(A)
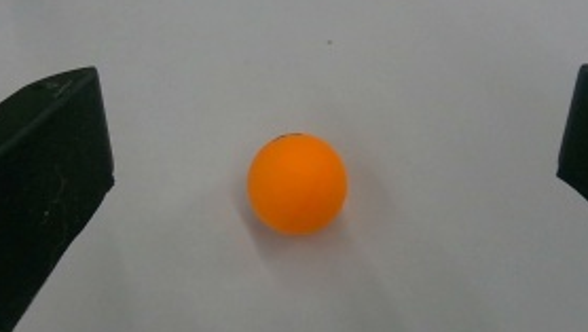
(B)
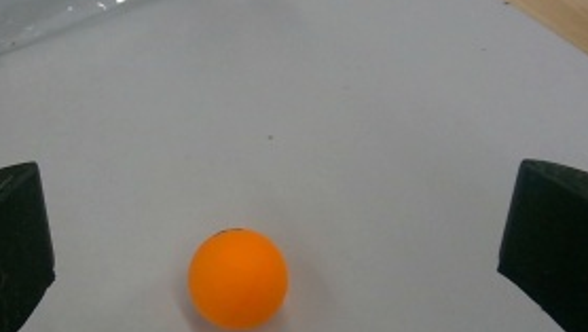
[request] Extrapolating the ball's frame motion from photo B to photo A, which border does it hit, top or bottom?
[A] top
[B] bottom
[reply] A
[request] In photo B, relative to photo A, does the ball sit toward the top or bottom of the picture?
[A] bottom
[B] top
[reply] A
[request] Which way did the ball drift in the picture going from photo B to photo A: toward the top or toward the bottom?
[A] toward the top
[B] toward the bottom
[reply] A
